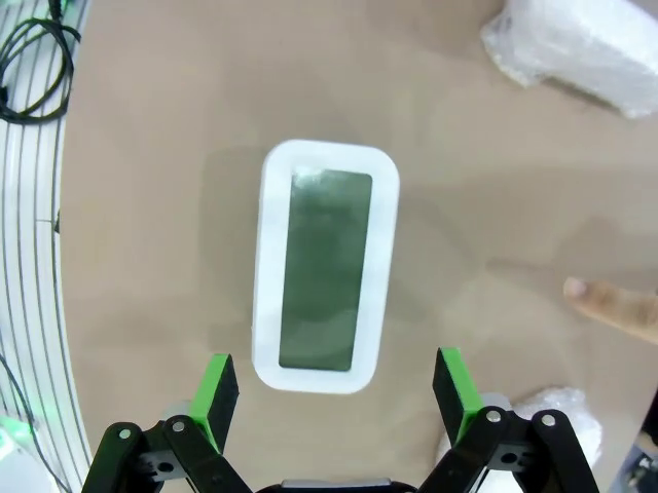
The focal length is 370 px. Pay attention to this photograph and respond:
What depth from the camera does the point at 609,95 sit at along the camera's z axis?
207 mm

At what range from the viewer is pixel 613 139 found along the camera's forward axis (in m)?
0.237

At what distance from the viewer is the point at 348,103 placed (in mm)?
222

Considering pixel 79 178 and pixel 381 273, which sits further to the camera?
pixel 79 178

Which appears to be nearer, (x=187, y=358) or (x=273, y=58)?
(x=273, y=58)

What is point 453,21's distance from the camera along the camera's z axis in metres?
0.215

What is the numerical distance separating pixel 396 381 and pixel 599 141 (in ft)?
0.821

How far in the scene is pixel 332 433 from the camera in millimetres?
262

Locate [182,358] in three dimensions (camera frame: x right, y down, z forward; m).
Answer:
(-0.104, 0.074, 0.244)

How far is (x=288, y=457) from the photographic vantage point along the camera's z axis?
10.40 inches

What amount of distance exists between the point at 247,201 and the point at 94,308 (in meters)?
0.140

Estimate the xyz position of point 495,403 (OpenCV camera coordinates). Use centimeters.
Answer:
(5.1, 4.6, 10.1)

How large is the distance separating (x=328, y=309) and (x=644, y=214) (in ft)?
0.972

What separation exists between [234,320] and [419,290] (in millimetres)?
125

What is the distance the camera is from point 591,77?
19.2 cm

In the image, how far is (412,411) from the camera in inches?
10.38

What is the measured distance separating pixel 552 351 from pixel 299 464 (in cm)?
22.5

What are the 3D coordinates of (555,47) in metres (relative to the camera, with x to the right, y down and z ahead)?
(0.134, -0.122, 0.169)

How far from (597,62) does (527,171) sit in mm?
96

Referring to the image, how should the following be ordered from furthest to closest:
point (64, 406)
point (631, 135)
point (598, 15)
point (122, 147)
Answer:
point (64, 406) > point (631, 135) > point (122, 147) > point (598, 15)

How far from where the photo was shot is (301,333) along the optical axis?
0.198 meters

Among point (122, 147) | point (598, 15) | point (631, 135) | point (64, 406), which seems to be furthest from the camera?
point (64, 406)
